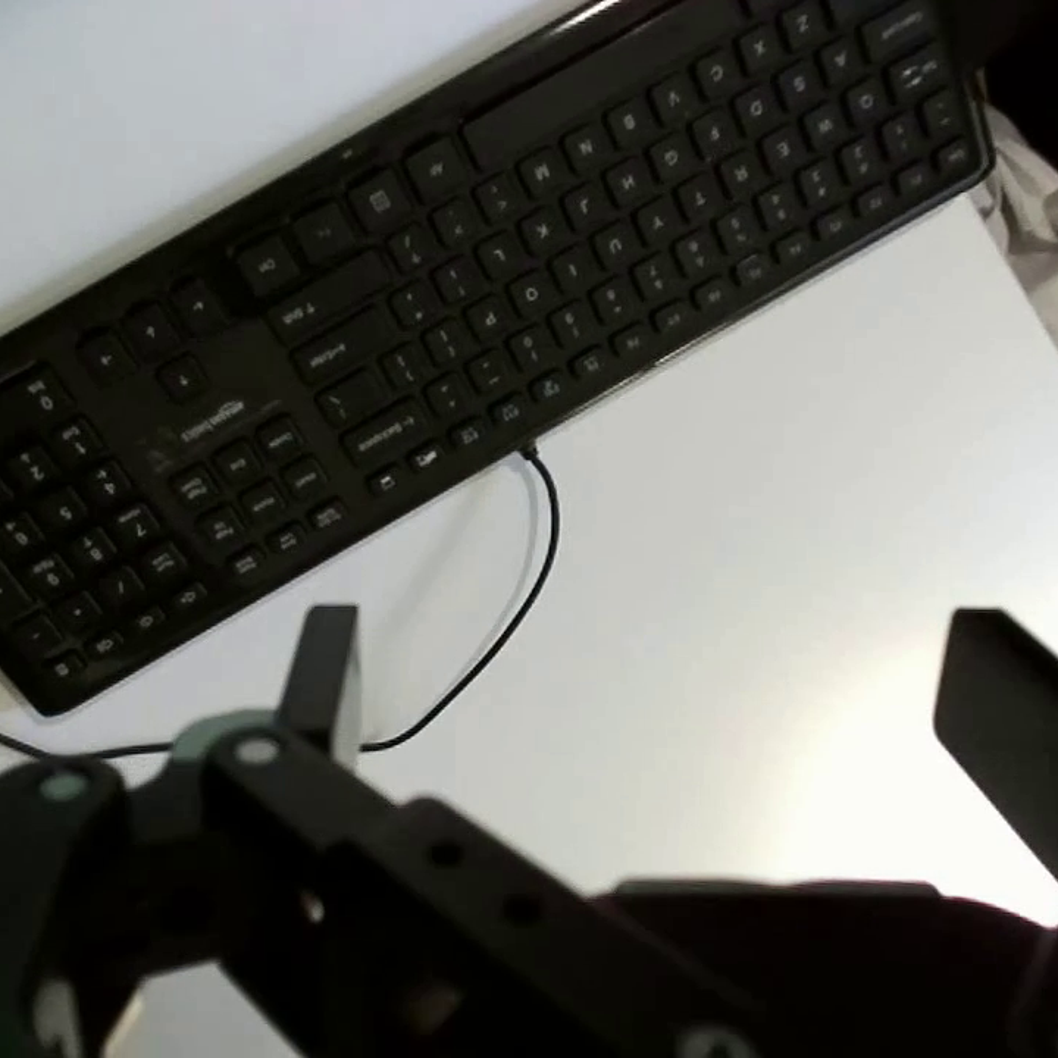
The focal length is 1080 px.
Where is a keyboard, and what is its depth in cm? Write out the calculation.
Location: (219, 416)
Opposite edges: (335, 148), (510, 452)
Span in pixels = sqrt((510 - 335)**2 + (452 - 148)**2) = 351 px
Actual span ~ 13.5 cm
Distance = focal length * actual span / span in pixels = 1080 * 13.5 / 351 = 41.5 cm
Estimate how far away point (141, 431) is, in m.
0.41
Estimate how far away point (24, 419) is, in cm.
39.1
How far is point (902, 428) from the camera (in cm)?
51.1
